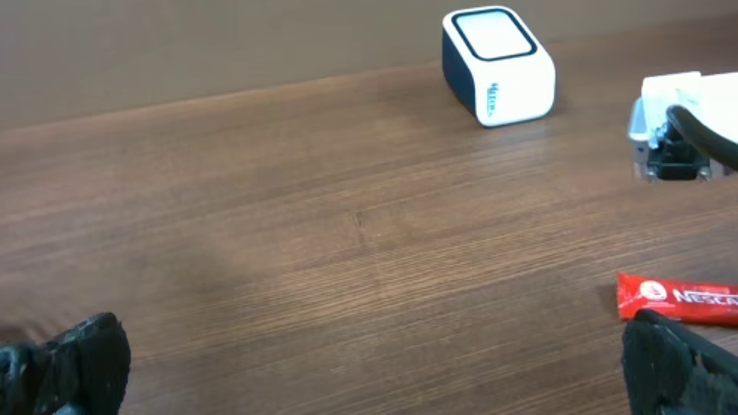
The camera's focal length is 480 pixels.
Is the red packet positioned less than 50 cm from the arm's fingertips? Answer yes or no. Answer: Yes.
